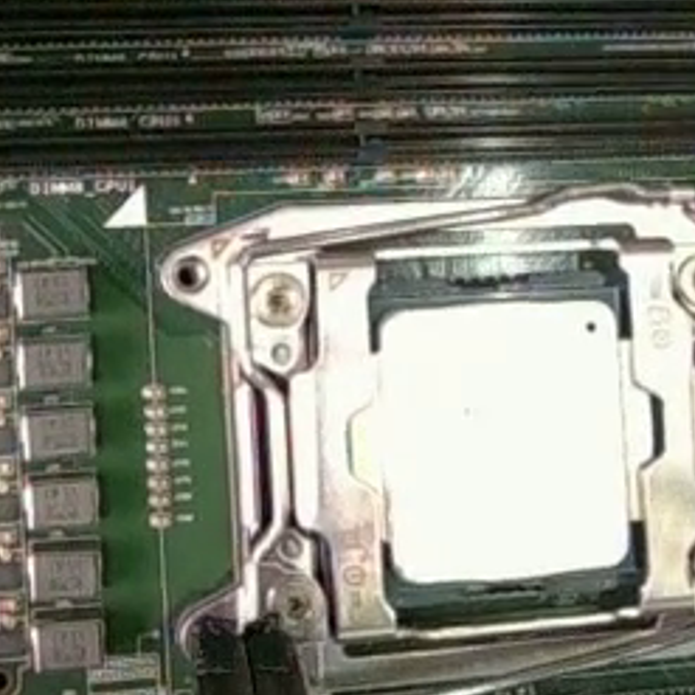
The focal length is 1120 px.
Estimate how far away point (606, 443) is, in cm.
17.6
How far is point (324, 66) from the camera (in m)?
0.18
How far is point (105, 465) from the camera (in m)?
0.17
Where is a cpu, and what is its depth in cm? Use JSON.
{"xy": [502, 437], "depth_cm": 17.4}
